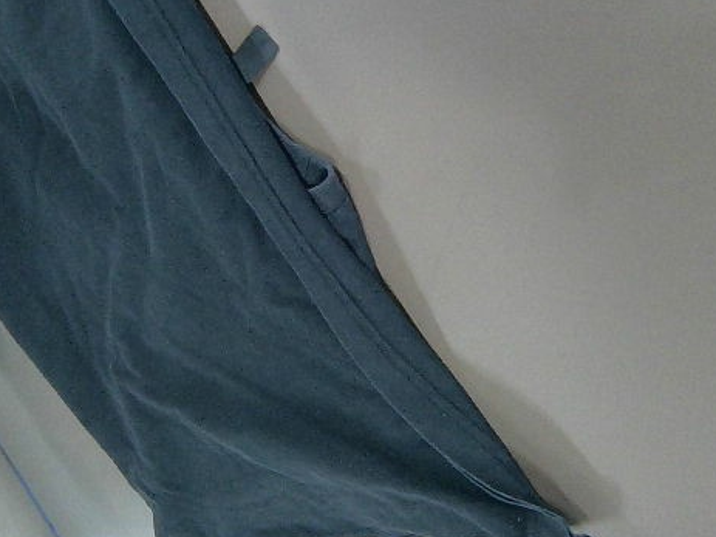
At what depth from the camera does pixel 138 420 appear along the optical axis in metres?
0.532

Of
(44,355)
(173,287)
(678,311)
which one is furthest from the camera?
(44,355)

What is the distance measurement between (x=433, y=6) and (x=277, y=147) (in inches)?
4.26

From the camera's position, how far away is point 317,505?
46.3 centimetres

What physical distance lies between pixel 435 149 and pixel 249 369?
0.198 m

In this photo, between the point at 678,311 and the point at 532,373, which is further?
the point at 532,373

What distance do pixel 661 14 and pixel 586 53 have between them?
0.093 ft

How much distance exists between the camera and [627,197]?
28.3 centimetres

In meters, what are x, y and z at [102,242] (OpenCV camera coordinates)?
(-0.171, -0.018, 0.476)

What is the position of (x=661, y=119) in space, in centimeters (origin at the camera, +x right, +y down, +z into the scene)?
(11.2, -5.5, 26.6)

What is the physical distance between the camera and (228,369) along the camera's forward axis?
0.454 m

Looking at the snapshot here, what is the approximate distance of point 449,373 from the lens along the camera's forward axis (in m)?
0.363

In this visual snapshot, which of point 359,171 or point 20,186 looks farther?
point 20,186

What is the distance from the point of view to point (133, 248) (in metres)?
0.461

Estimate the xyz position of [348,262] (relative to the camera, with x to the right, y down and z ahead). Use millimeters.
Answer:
(-5, -3, 366)

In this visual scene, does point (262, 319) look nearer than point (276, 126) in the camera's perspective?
No

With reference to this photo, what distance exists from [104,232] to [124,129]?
0.090m

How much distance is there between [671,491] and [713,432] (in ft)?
0.127

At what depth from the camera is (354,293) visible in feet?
1.222

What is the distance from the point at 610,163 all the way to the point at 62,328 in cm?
42.7

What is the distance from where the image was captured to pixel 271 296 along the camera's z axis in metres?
0.407

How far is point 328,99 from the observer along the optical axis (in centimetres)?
33.8

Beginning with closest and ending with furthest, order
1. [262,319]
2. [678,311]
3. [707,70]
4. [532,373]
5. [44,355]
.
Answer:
1. [707,70]
2. [678,311]
3. [532,373]
4. [262,319]
5. [44,355]
